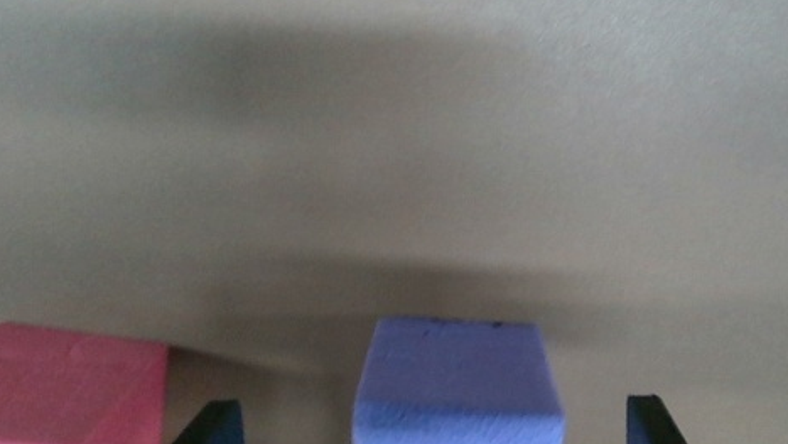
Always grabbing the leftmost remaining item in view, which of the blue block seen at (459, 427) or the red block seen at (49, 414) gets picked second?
The blue block
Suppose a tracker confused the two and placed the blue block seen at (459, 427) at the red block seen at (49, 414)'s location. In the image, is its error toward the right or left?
Left
